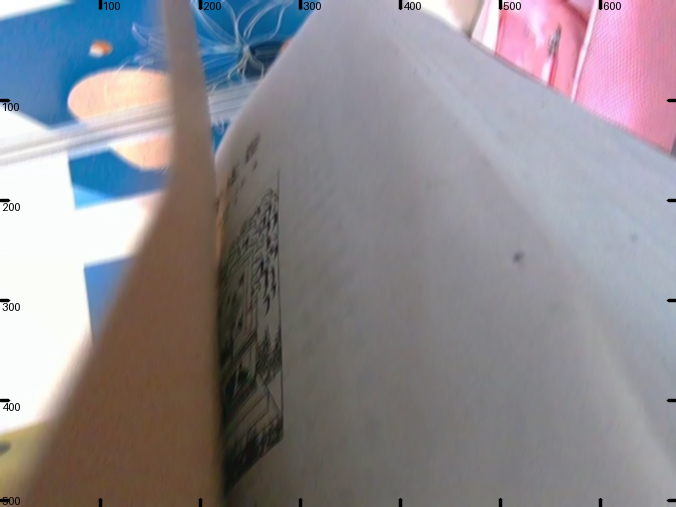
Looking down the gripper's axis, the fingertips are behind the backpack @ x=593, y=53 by 17.2 cm.
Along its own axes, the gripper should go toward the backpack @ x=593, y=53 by 13.2 cm to the right and 7.0 cm up.
